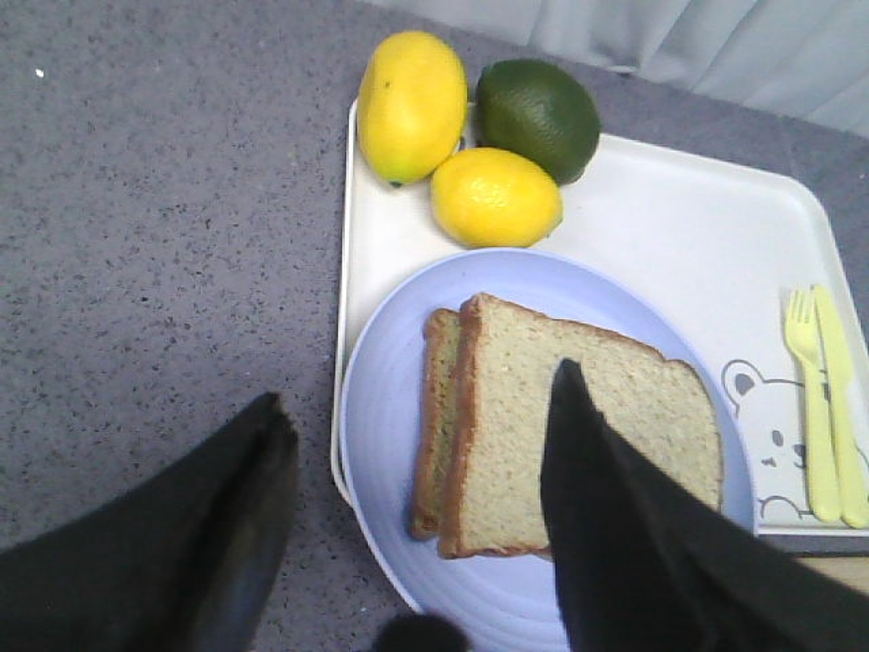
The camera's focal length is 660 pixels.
For my lab report, what is the width of the green lime in centimeters?
Answer:
around 7.9cm
the depth at the white tray in centimeters?
Answer:
around 47.9cm
Estimate the distance from the camera to the pale blue plate. Use centimeters.
Answer:
around 32.5cm
